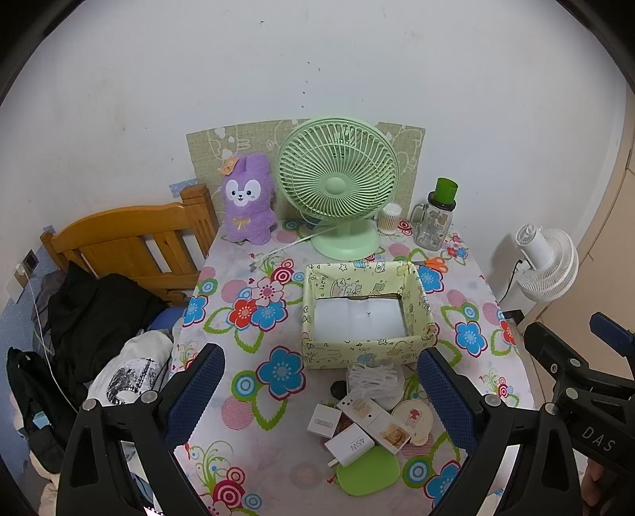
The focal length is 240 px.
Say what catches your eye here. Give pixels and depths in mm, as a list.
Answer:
- long white carton [375, 423]: 304 mm
- round cream tin [415, 423]: 314 mm
- green cup [446, 191]: 478 mm
- green fan [337, 183]: 381 mm
- green flat case [367, 470]: 269 mm
- cotton-swab tub [391, 218]: 602 mm

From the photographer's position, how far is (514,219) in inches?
26.94

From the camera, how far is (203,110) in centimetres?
43.3

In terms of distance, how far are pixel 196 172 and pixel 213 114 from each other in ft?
0.557

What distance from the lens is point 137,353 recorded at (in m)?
0.526

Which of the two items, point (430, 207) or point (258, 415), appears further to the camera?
point (430, 207)

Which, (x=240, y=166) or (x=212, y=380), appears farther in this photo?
(x=240, y=166)

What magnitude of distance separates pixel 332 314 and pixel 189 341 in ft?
0.952

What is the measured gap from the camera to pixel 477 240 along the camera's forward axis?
76.0 cm

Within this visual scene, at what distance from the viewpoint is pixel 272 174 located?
1.846ft

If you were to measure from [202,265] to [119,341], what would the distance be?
40.8 cm

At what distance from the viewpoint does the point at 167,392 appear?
6.8 centimetres

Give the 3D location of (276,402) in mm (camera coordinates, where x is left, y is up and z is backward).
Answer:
(70, -202, -353)

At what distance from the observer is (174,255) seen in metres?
0.709

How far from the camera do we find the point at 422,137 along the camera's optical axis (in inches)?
20.06

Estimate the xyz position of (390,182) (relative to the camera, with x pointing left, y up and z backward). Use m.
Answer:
(-0.125, 0.167, -0.395)

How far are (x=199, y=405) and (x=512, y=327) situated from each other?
1749 millimetres

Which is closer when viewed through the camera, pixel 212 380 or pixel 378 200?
pixel 212 380
